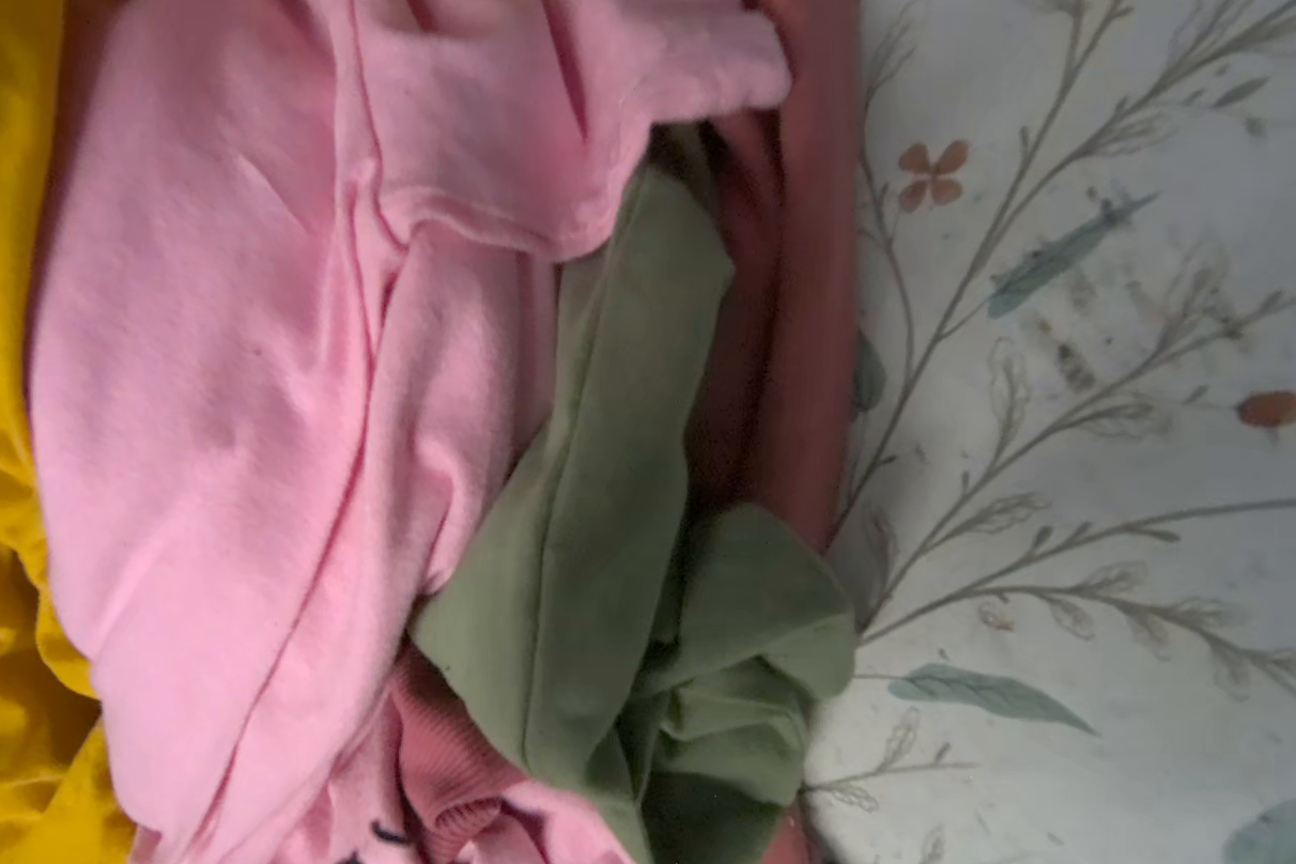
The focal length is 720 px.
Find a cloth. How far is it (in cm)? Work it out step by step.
Pixel: (642, 650)
Edge pixels: (516, 468), (849, 609)
Size in the image = √((849 − 516)² + (609 − 468)²) = 362 px
Physical size ≈ 6.3 cm
Distance = focal length × physical size / size in the image = 720 × 6.3 / 362 = 12.5 cm
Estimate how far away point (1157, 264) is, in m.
0.124
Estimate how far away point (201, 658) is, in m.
0.146
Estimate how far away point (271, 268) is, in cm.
13.1
